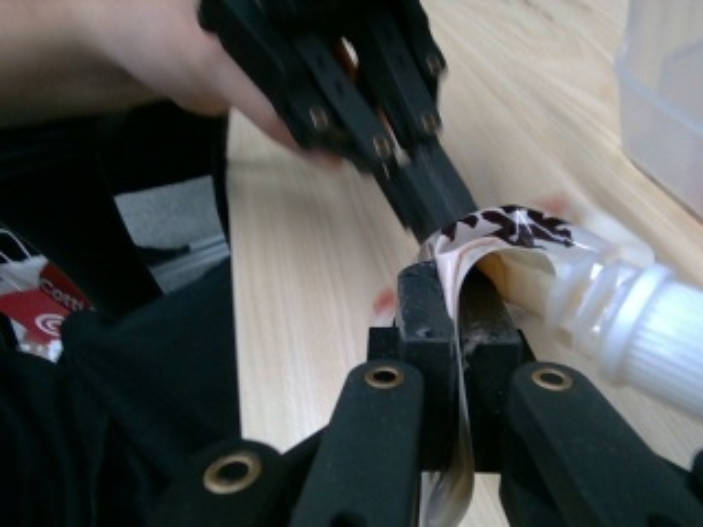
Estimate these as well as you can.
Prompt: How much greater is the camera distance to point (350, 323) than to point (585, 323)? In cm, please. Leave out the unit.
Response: 13.6

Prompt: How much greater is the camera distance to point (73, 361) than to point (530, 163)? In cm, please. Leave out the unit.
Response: 6.4

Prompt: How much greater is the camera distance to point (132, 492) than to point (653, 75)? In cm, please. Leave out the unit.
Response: 6.0

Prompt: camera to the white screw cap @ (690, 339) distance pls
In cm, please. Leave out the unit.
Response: 7.8

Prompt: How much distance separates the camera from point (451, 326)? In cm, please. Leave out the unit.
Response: 8.0

